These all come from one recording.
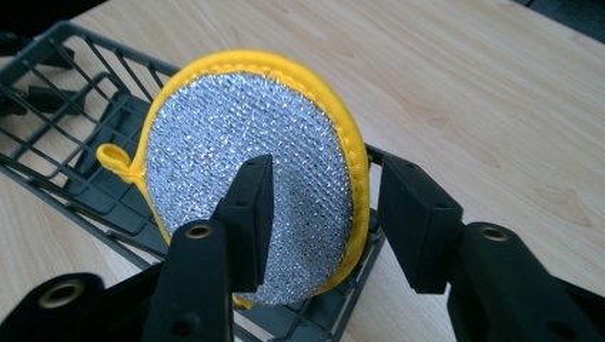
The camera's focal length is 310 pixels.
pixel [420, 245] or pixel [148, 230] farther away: pixel [148, 230]
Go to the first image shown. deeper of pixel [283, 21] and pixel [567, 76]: pixel [283, 21]
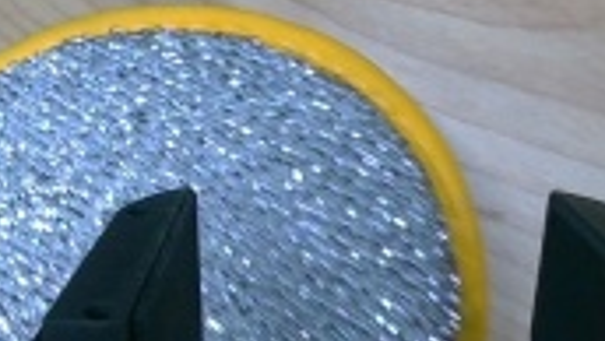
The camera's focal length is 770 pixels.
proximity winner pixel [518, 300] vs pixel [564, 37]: pixel [518, 300]
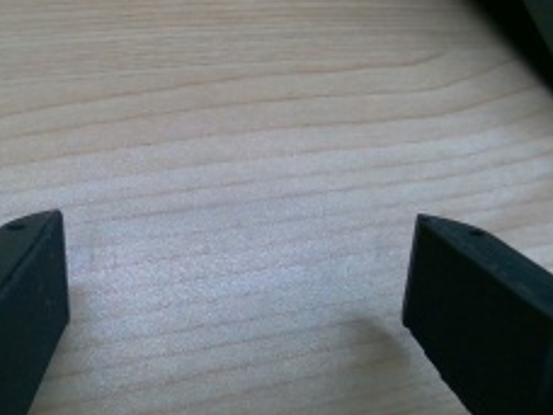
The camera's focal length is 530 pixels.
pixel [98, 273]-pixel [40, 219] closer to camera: pixel [40, 219]
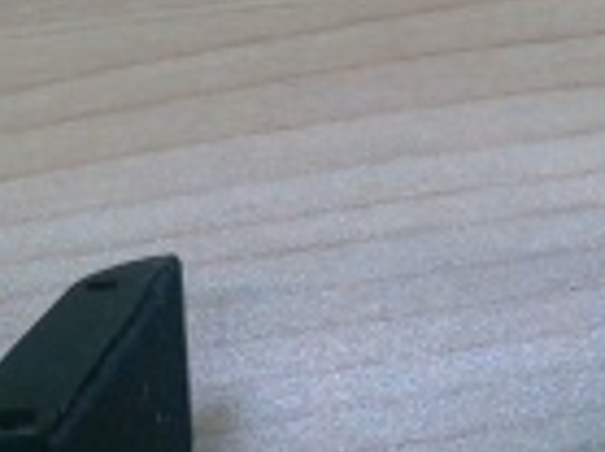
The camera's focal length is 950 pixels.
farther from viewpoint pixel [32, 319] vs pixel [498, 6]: pixel [498, 6]
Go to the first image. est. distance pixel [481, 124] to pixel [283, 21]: 22.3 centimeters
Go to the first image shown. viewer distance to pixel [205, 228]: 7.1 centimeters
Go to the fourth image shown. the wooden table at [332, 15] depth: 14.4 centimeters
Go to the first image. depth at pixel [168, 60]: 32.1 centimeters
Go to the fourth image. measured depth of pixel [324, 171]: 12.9 centimeters
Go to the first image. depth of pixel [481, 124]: 25.6 centimeters
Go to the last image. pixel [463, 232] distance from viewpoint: 12.3 centimeters
